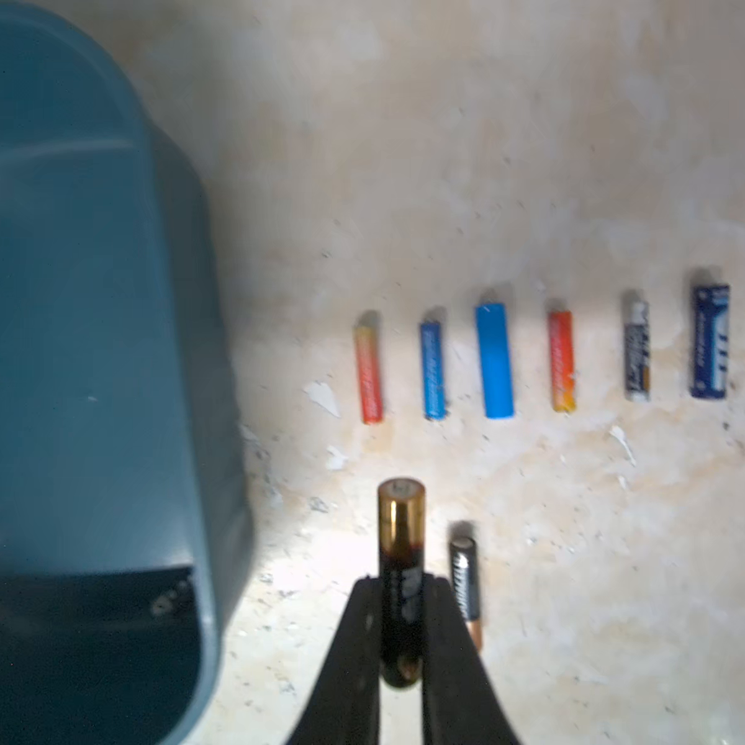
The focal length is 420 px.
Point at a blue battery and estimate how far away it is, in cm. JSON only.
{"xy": [713, 296], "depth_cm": 18.2}
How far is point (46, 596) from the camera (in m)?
0.210
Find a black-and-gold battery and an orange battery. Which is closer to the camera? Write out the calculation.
Black-and-gold battery: pixel (401, 492), depth ≈ 8.6 cm
Orange battery: pixel (559, 319), depth ≈ 18.7 cm
Depths: 8.6 < 18.7
Answer: black-and-gold battery
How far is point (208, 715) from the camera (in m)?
0.217
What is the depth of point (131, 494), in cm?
20.5
